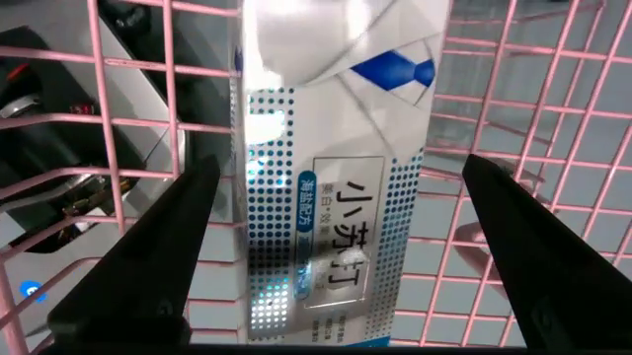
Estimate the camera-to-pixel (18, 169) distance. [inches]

about 23.6 inches

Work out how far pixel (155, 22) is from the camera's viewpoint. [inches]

about 21.4 inches

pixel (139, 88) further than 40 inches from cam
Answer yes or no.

no

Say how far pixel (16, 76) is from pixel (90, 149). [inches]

about 6.0 inches

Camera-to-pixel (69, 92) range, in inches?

about 20.0 inches

